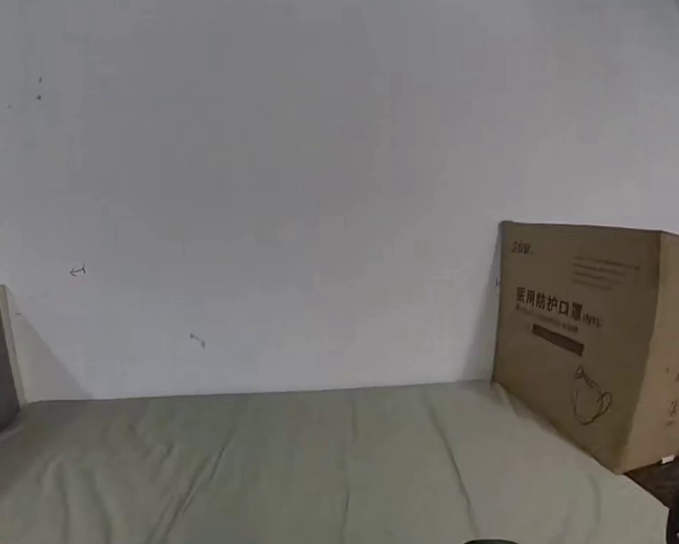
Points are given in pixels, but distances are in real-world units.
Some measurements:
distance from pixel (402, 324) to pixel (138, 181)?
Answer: Around 84.5 cm.
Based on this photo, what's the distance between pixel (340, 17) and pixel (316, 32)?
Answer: It comes to 9.0 cm.
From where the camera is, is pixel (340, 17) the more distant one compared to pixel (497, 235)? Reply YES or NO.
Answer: NO
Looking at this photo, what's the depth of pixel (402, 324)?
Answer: I'd say 121.0 cm.
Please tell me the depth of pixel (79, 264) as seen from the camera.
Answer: 98.4 cm, roughly.
